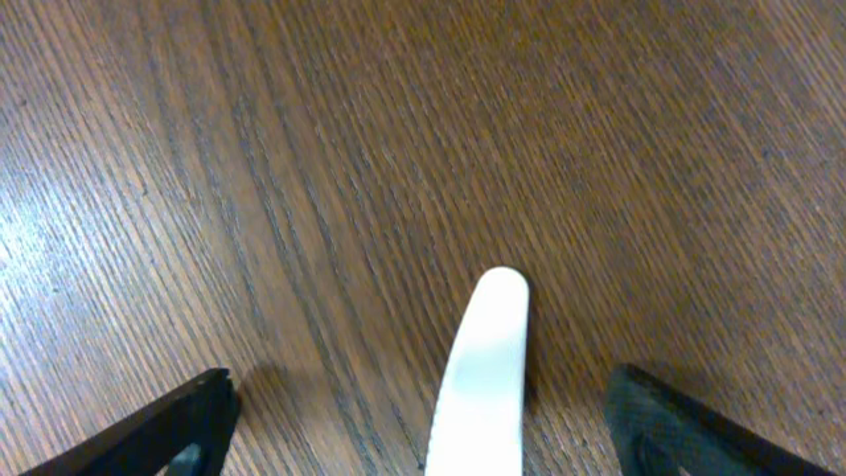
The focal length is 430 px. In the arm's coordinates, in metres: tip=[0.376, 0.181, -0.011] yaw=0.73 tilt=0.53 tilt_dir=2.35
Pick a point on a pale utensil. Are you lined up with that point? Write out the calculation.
Pale utensil: pixel (483, 370)
Spot straight below the gripper: (421, 383)
Offset right in the image ≈ 0.015 m
Offset up in the image ≈ 0.004 m
Image right, in the arm's axes = (cos(yaw), sin(yaw)) = (cos(0.73), sin(0.73)) = (0.745, 0.667)
Image up, in the arm's axes = (-sin(yaw), cos(yaw)) = (-0.667, 0.745)
Move = offset right * image right + offset up * image up = 0.015 * (0.745, 0.667) + 0.004 * (-0.667, 0.745) = (0.009, 0.013) m
New position = tip + move = (0.376, 0.181) + (0.009, 0.013) = (0.385, 0.194) m
Distance to move = sqrt(0.009^2 + 0.013^2) = 0.016 m
Lined up (within 0.02 m)? 0.016 < 0.02, so yes
